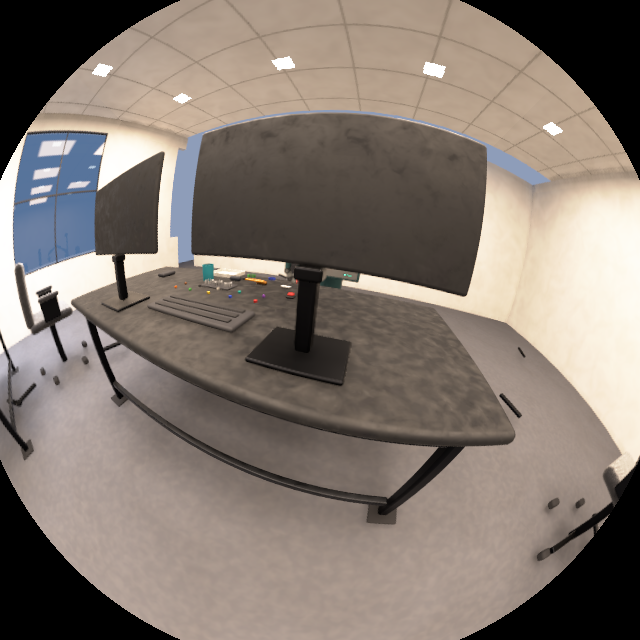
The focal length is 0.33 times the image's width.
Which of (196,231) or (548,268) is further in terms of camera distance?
(548,268)

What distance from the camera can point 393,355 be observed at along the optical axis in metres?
0.535

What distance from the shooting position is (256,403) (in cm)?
35.0

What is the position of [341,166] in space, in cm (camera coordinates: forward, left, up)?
(31.7, -4.0, 28.4)

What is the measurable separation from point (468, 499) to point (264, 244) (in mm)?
1438

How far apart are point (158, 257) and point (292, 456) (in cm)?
483.6

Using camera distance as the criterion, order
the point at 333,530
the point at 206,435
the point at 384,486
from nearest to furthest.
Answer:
1. the point at 333,530
2. the point at 384,486
3. the point at 206,435

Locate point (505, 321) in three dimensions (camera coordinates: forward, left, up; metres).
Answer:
(3.582, -4.348, -0.035)

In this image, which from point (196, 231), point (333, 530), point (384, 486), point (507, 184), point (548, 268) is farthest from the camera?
point (507, 184)

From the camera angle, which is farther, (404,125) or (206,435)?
(206,435)

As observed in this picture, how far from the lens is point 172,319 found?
1.858ft

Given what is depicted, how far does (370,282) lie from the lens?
4.086 m

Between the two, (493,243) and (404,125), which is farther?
(493,243)

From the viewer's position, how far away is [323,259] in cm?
39.4

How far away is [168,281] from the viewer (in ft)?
3.093

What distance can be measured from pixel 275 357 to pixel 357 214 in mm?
336

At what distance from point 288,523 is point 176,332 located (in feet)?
2.834

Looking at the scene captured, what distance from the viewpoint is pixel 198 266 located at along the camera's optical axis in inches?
190.60

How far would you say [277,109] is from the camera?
2352mm

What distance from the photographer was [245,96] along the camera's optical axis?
182.7cm

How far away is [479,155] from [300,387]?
59.2 cm

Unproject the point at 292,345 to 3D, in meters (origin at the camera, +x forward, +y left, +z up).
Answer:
(0.503, 0.066, -0.062)

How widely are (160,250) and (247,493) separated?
493.2 centimetres
